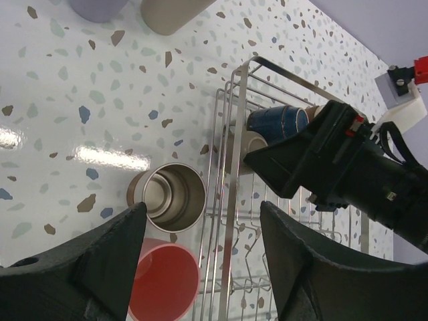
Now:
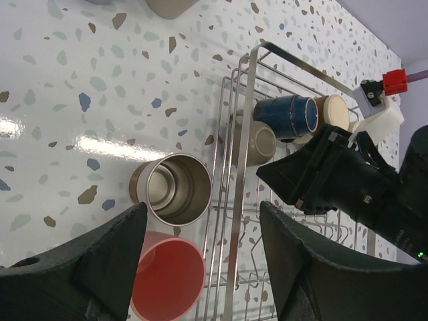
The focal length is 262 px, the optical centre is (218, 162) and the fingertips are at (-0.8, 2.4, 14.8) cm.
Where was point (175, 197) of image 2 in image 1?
[171, 205]
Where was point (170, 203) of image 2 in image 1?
[166, 211]
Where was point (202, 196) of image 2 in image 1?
[197, 204]
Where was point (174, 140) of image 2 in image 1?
[171, 150]
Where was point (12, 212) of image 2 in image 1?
[14, 220]
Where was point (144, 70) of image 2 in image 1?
[141, 83]
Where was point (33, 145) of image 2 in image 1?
[35, 156]
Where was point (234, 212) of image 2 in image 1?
[227, 219]
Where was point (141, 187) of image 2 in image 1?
[138, 195]
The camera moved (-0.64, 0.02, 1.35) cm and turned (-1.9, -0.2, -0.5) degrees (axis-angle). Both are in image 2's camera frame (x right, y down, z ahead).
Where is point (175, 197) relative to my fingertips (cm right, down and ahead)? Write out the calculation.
Match in image 1: (171, 205)
Lens distortion: small
Without the rotation = (171, 205) rotated by (1.9, 0.2, 0.5) degrees = (172, 196)
Parallax in x = 172 - 175 = -3 px, too small to triangulate
Depth: about 35.1 cm
Right of the camera = (x - centre x) * depth / focal length = (175 - 218) * 35.1 / 262 = -5.8 cm
Down from the camera = (y - centre y) * depth / focal length = (197 - 162) * 35.1 / 262 = 4.7 cm
Offset = (right, down, depth) - fingertips = (-5.8, 4.7, 35.1) - (-0.8, 2.4, 14.8) = (-5.0, 2.3, 20.3) cm
If I closed now, would that point be between the fingertips? no
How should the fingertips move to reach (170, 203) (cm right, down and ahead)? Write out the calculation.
Match in image 1: (166, 211)
Lens distortion: small
Without the rotation = (166, 211) rotated by (1.9, 0.2, 0.5) degrees = (167, 202)
Parallax in x = 167 - 170 = -3 px, too small to triangulate
Depth: about 35.0 cm
Right of the camera = (x - centre x) * depth / focal length = (170 - 218) * 35.0 / 262 = -6.4 cm
Down from the camera = (y - centre y) * depth / focal length = (203 - 162) * 35.0 / 262 = 5.5 cm
Offset = (right, down, depth) - fingertips = (-6.4, 5.5, 35.0) - (-0.8, 2.4, 14.8) = (-5.6, 3.1, 20.2) cm
If I closed now, would that point be between the fingertips? no
